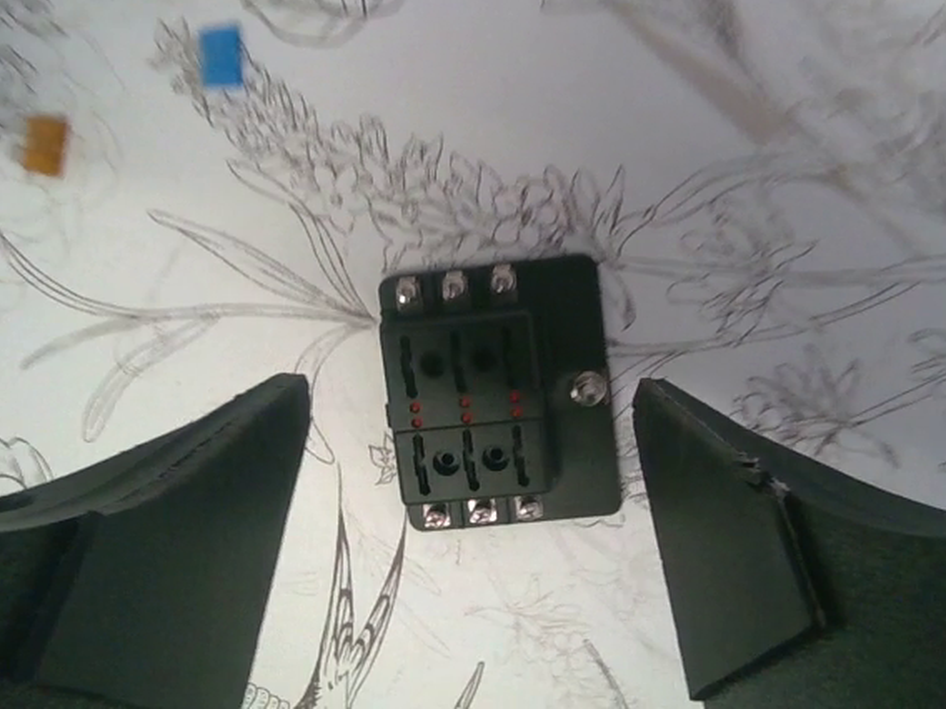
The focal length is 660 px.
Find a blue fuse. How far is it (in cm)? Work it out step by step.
Location: (219, 44)
Edge pixels: (219, 27), (222, 87)
Span in the image = √((222 − 219)² + (87 − 27)²) = 60 px
Physical span ≈ 1.9 cm
Distance = focal length × physical span / span in the image = 660 × 1.9 / 60 = 20.9 cm
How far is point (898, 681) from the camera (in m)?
0.065
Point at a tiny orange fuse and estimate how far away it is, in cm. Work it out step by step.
Location: (45, 130)
Edge pixels: (40, 174), (49, 116)
Span in the image = √((49 − 40)² + (174 − 116)²) = 59 px
Physical span ≈ 2.0 cm
Distance = focal length × physical span / span in the image = 660 × 2.0 / 59 = 22.4 cm
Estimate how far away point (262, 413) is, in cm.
11.4
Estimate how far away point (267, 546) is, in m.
0.120
